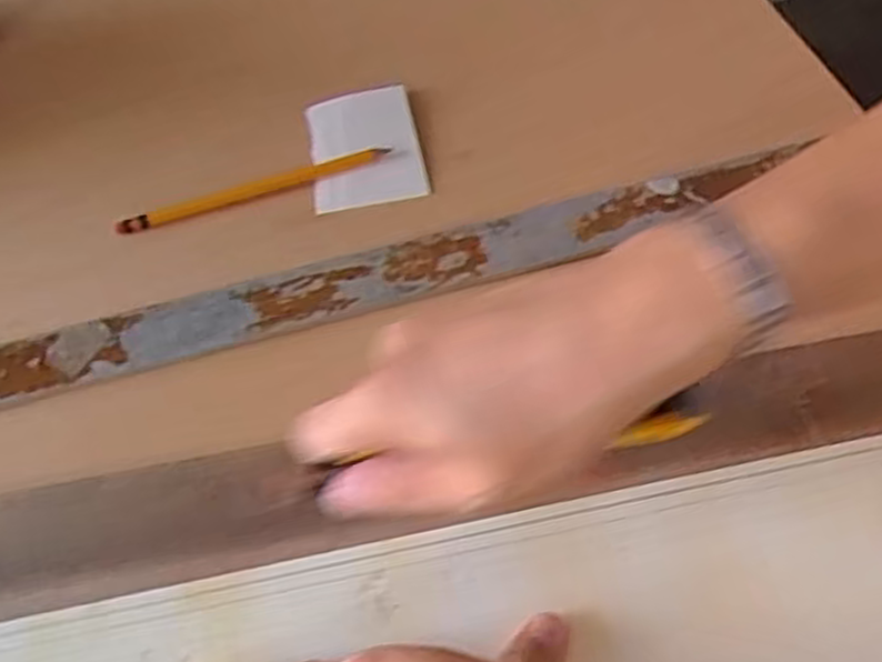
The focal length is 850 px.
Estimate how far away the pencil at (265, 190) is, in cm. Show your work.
Edges: (115, 229), (391, 149)
Actual size across the view: about 16.4 cm
Size in the image = sqrt((391 - 115)^2 + (229 - 149)^2) = 287 px
Depth = focal length * actual size / size in the image = 850 * 16.4 / 287 = 48.6 cm
